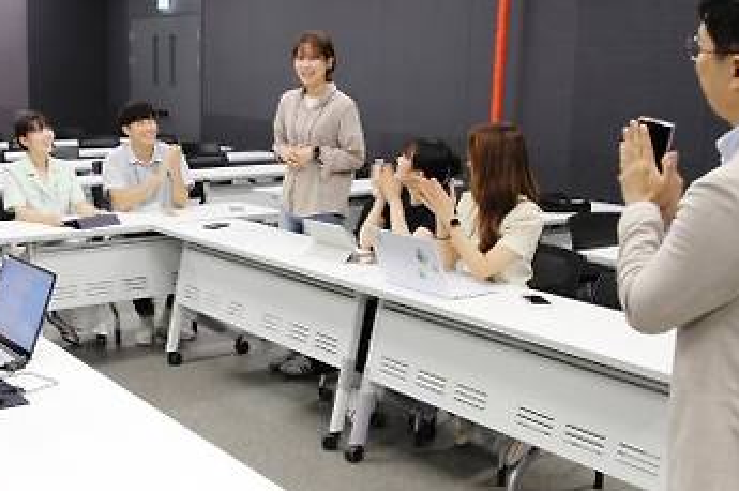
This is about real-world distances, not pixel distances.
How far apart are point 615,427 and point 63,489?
1753 millimetres

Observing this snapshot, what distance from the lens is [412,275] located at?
3.62m

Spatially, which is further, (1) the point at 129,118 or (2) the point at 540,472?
(1) the point at 129,118

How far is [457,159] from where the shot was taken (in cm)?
728

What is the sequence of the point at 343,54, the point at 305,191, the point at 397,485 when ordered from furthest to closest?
the point at 343,54 → the point at 305,191 → the point at 397,485

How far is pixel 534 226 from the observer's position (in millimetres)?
3649

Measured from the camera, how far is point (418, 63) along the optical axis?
312 inches

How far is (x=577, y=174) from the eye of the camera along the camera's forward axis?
271 inches

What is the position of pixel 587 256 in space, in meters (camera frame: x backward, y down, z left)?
(-4.74, 0.05, -1.02)

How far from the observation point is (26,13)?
11745 millimetres

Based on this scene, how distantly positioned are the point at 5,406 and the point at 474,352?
169 cm

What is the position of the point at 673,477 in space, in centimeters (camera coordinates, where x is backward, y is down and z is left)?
(-175, 40, -52)

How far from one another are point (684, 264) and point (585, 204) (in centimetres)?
449

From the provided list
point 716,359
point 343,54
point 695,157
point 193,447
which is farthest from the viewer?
point 343,54

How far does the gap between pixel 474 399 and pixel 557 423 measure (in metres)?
0.37

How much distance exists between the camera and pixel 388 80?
8.21 metres

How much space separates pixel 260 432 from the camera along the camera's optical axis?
4166 millimetres

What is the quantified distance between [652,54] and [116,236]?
138 inches

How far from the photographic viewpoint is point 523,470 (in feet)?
11.6

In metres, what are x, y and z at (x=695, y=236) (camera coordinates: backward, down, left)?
(-1.58, -0.01, -0.50)

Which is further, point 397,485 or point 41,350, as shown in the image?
point 397,485

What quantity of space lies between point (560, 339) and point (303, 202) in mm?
2202

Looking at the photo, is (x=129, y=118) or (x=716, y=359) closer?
(x=716, y=359)
